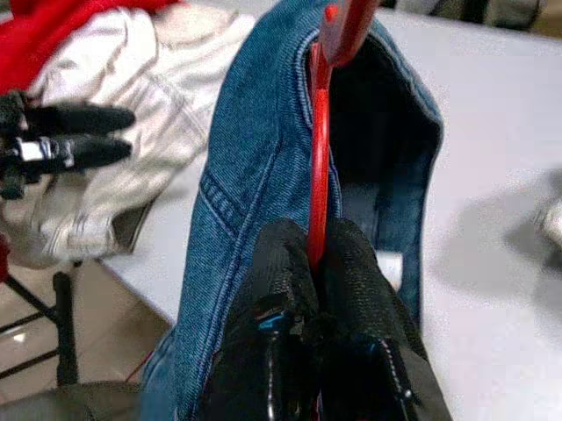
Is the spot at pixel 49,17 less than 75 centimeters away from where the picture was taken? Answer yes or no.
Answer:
Yes.
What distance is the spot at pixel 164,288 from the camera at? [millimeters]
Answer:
305 millimeters.
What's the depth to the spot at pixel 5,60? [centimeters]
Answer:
38.4 centimeters.
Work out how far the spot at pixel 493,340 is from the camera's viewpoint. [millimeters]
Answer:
252 millimeters.
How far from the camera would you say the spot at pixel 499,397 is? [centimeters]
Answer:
22.9 centimeters.
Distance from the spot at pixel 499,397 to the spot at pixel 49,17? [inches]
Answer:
22.2 inches.
